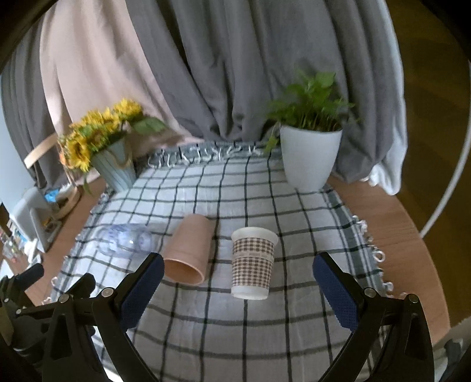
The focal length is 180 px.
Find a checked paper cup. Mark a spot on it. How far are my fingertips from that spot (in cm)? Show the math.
Where the fingertips would meet: pixel (239, 251), depth ≈ 12.9 cm
Checked paper cup: pixel (254, 263), depth ≈ 23.0 cm
Ahead = object depth - fingertip depth = 23.0 - 12.9 = 10.1 cm
Right of the fingertips ≈ 2.1 cm
Down from the fingertips ≈ 4.6 cm
Distance = sqrt(ahead^2 + right^2 + down^2) = sqrt(10.1^2 + 2.1^2 + 4.6^2) = 11.3 cm
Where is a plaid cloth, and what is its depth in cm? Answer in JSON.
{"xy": [265, 329], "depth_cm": 20.4}
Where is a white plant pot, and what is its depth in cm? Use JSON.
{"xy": [309, 157], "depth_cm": 34.4}
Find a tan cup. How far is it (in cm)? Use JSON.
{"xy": [190, 248], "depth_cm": 24.8}
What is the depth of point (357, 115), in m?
0.323
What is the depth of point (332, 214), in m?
0.346
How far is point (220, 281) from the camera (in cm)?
27.1
